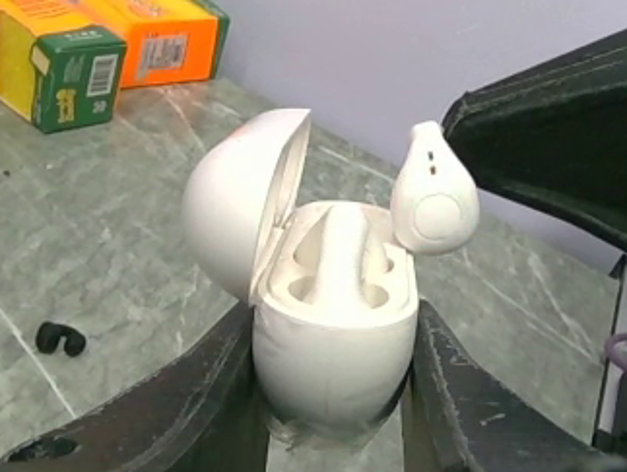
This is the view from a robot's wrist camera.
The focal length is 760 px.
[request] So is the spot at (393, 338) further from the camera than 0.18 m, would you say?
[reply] No
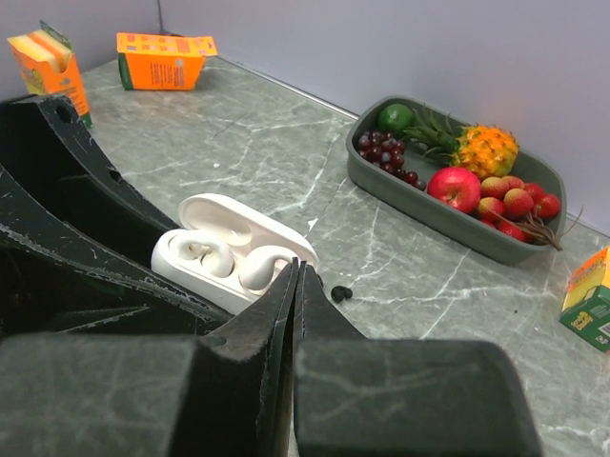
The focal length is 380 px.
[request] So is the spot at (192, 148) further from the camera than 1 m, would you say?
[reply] No
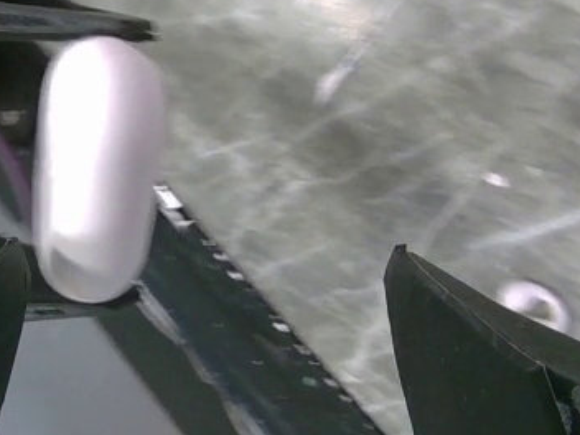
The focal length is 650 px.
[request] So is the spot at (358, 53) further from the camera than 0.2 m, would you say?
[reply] Yes
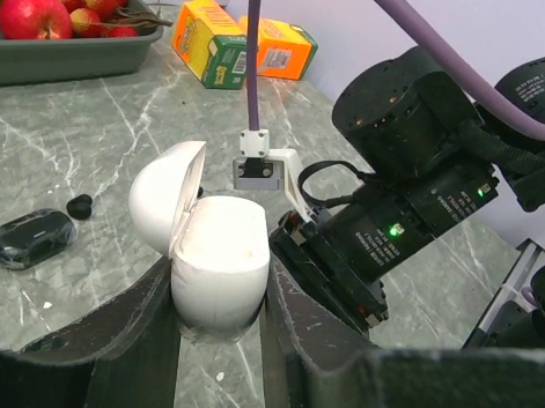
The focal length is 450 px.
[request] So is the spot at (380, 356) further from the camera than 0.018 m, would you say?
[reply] Yes
